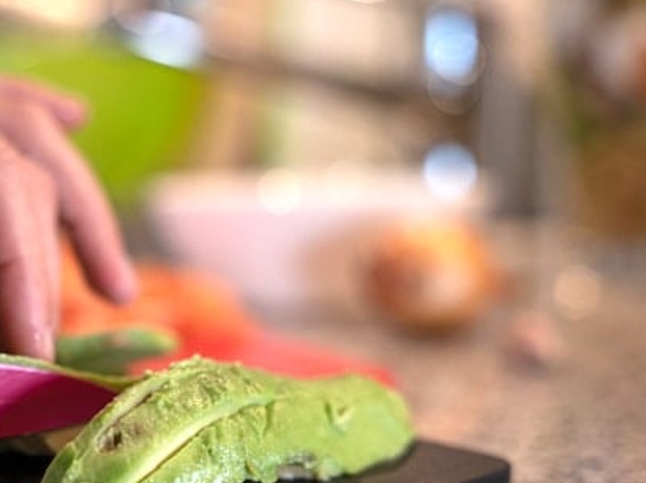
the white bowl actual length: 0.164 m.
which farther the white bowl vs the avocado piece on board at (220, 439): The white bowl.
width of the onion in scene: 0.060 m.
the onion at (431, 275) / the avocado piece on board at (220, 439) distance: 0.364 m.
